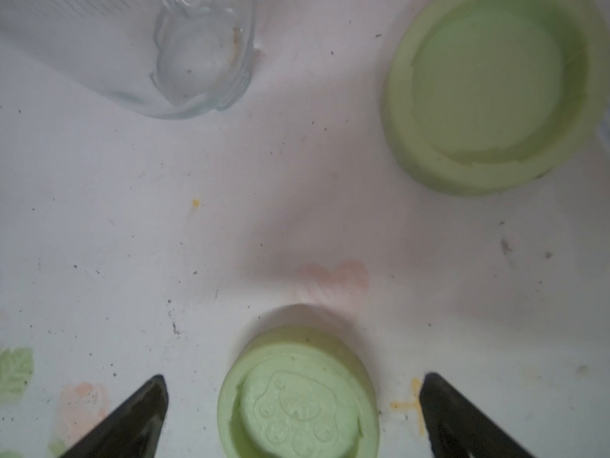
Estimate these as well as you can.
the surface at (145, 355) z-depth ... 148mm
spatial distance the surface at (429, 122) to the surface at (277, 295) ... 107mm
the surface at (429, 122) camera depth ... 120mm
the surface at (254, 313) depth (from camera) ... 139mm
